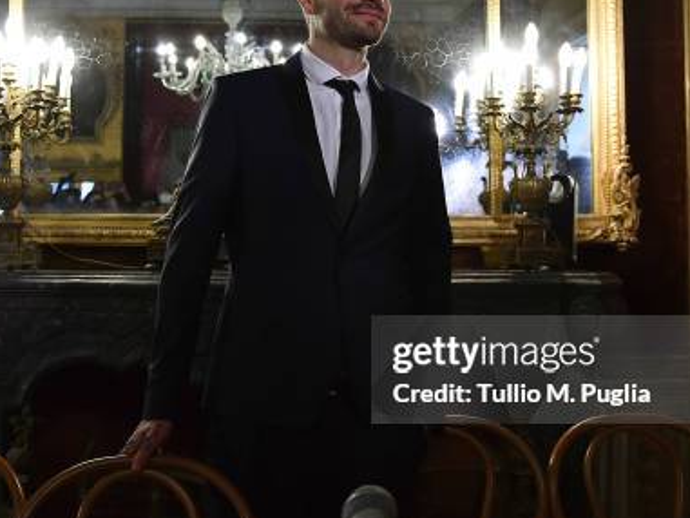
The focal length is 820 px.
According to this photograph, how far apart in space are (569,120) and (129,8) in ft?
4.83

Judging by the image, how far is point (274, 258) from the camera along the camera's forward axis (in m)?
1.33

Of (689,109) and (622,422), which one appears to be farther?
(689,109)

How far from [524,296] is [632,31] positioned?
1.14 meters

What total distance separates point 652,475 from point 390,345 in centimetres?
189

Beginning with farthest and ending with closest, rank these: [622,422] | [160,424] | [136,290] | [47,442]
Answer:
1. [47,442]
2. [136,290]
3. [622,422]
4. [160,424]

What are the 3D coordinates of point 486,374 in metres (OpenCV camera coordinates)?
(0.41, 0.33, 2.42)

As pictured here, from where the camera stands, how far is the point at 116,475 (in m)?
1.22

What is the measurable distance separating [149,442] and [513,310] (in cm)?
139

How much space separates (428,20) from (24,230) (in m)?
1.50

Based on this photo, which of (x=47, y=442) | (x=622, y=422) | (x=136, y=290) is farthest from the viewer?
(x=47, y=442)

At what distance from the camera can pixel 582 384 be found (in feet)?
8.34

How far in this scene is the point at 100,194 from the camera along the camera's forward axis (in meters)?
2.61

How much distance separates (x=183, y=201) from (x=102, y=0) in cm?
157

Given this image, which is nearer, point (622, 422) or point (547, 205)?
point (622, 422)

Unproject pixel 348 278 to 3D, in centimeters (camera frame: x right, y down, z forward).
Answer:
(0, 3, 133)

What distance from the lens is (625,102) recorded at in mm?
2883

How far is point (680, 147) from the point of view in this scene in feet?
9.58

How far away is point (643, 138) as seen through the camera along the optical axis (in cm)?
290

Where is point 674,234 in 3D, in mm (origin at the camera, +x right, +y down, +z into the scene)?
(1126, -85, 2919)

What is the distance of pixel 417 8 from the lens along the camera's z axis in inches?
109

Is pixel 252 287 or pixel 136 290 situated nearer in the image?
pixel 252 287

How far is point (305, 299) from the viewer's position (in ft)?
4.31
